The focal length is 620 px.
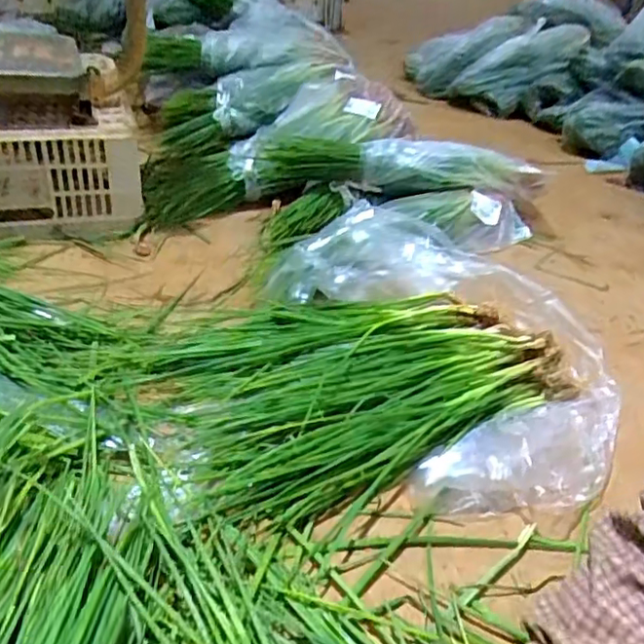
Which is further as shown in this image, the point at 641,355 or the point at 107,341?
the point at 641,355

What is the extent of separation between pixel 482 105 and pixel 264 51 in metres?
0.689

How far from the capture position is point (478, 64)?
1827 millimetres

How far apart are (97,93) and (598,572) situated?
1.124 m

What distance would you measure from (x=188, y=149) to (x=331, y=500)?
946 mm

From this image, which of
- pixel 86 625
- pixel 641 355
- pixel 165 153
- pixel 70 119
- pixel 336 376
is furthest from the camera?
pixel 165 153

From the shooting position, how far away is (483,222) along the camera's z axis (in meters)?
1.141

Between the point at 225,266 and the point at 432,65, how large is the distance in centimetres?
113.0

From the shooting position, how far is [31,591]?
0.490 metres

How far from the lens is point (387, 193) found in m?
1.150

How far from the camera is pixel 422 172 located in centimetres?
115.7

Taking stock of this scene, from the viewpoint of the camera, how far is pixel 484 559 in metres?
0.611

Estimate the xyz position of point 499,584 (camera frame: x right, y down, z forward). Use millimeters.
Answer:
(169, 250, 590)

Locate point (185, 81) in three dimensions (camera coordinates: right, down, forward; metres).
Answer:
(-0.353, -0.622, 1.592)

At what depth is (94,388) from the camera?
721mm

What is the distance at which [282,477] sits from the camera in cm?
62.4

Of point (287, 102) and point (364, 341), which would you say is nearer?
point (364, 341)

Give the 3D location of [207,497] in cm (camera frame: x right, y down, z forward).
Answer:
(-11.2, 17.1, 60.3)

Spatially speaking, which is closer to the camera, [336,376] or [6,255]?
[336,376]

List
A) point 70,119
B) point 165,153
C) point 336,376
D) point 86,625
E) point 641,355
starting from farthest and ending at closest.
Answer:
1. point 165,153
2. point 70,119
3. point 641,355
4. point 336,376
5. point 86,625

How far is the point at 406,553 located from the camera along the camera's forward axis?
60.5 centimetres

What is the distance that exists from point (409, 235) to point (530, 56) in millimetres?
1197

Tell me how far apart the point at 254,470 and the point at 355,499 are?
10.9cm
